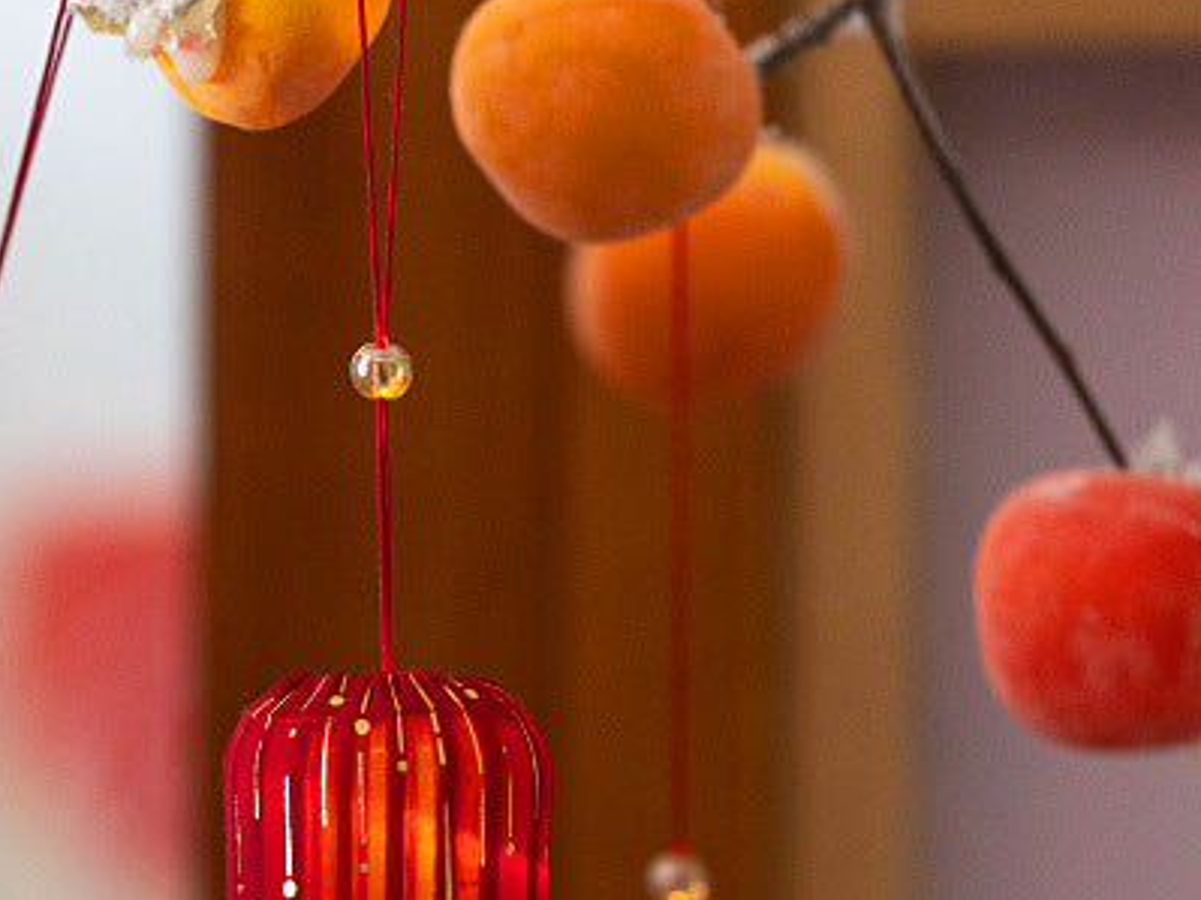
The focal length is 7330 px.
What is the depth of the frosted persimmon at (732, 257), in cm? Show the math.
Endpoints: (584, 362), (841, 211)
Physical span ~ 4.8 cm
Apparent span = sqrt((841 - 584)**2 + (362 - 211)**2) = 298 px
Distance from the camera = focal length * physical span / apparent span = 7330 * 4.8 / 298 = 118.1 cm
